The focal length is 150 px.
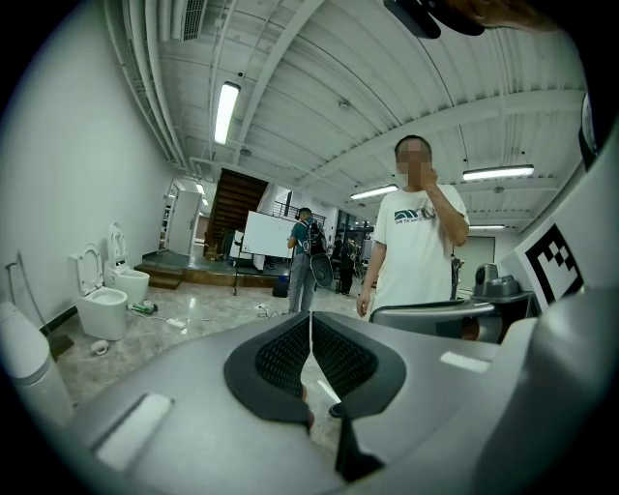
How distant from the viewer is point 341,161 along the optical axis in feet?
7.702

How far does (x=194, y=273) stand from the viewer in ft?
8.160

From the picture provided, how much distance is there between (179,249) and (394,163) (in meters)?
5.944

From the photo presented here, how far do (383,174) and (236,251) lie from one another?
4.104 meters

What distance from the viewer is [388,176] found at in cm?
270.4

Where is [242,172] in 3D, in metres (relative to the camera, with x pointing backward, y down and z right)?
(-3.013, -1.642, -1.621)

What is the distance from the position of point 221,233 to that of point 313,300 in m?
3.893

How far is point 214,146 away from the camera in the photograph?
2.308m

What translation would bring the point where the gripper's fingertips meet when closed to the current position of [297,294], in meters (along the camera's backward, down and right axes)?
(-1.883, 0.684, -0.212)

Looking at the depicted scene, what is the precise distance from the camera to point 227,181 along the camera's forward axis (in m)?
3.389

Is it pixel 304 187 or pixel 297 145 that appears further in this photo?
pixel 304 187

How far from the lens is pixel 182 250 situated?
3587 millimetres

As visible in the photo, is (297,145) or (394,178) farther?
(394,178)

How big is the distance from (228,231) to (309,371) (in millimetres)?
4614

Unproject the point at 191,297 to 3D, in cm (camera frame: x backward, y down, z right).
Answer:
(-190.3, 89.8, -196.4)

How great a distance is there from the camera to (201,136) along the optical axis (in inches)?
77.60

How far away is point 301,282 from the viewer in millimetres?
2008

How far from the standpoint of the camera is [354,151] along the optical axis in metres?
2.091

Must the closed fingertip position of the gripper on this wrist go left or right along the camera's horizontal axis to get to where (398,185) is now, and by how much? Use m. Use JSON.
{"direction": "right", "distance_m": 2.005}

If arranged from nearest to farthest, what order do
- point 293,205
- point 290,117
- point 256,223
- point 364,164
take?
point 290,117, point 364,164, point 256,223, point 293,205

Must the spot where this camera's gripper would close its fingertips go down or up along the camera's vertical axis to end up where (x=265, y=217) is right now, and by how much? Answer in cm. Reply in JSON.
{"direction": "up", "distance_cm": 60.4}

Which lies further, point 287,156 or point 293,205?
point 293,205

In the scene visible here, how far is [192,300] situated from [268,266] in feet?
8.912

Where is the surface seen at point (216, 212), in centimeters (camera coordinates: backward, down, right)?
(-414.6, -98.7, -308.1)

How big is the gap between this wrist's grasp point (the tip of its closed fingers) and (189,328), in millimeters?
1968

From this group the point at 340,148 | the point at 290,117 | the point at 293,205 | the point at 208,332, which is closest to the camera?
the point at 208,332

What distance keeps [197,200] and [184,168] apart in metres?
1.363
